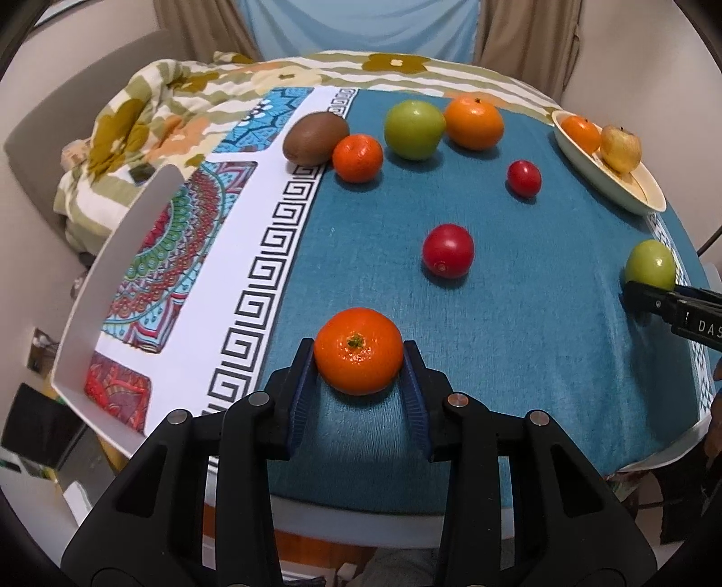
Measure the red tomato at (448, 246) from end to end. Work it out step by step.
Actual size ≈ 3.2 cm
Edge pixels: (443, 279), (453, 224)
Size in pixels = √((453 − 443)² + (279 − 224)²) = 56 px
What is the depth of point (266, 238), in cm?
17.6
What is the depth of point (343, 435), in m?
0.113
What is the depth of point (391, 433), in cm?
11.3
